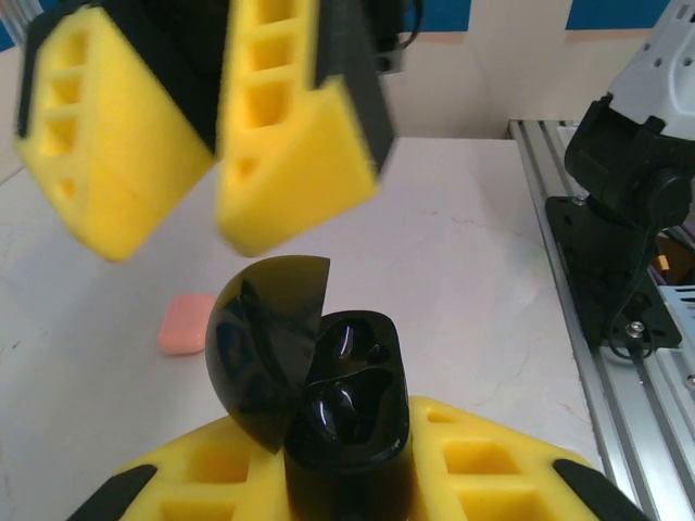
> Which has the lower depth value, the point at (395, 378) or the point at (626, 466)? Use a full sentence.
Comparing how far the point at (395, 378) and the point at (626, 466) are from the camera, the nearer is the point at (395, 378).
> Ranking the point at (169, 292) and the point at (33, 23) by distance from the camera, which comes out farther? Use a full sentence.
From the camera's viewpoint, the farther of the point at (169, 292) and the point at (33, 23) is the point at (169, 292).
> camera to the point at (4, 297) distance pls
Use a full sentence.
Along the camera's viewing axis, the point at (4, 297) is 42.3 centimetres out.
